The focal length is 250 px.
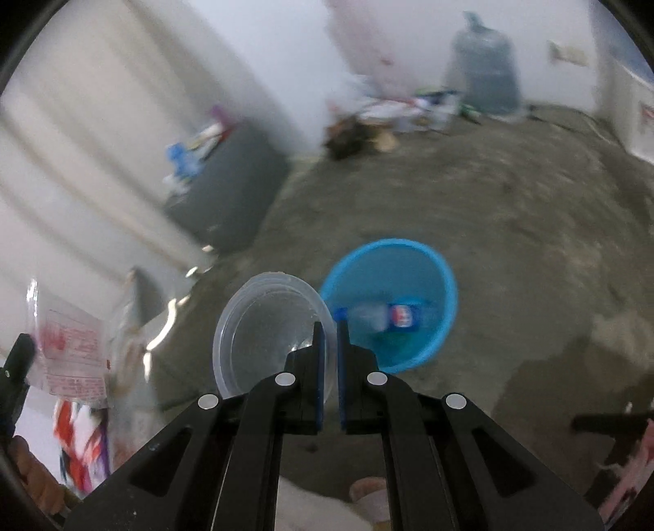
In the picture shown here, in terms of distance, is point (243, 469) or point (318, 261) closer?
point (243, 469)

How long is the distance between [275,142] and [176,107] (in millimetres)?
582

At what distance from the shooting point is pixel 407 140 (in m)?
0.89

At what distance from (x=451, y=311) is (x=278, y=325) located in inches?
11.35

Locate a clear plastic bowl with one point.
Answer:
[266, 331]

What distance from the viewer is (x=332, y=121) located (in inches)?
43.58

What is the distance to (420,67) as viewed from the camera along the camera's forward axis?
813mm

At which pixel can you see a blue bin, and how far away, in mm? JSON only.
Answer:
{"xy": [408, 281], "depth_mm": 467}

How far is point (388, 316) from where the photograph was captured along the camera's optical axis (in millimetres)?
497

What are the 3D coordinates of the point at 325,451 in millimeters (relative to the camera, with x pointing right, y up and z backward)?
(-21, -430, -464)

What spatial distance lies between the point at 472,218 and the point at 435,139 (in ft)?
1.40

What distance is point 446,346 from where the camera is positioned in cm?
46.6

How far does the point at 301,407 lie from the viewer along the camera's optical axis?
0.06 metres

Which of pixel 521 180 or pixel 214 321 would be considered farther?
pixel 214 321

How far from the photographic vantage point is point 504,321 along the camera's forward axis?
0.42 m

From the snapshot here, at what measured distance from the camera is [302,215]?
95.8 centimetres

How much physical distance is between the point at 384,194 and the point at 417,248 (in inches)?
17.11

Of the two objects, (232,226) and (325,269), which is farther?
(232,226)

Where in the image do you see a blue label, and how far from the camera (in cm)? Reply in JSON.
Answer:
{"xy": [391, 317], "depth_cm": 49.0}

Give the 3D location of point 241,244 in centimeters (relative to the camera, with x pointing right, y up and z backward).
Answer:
(-39.7, 9.3, -100.4)
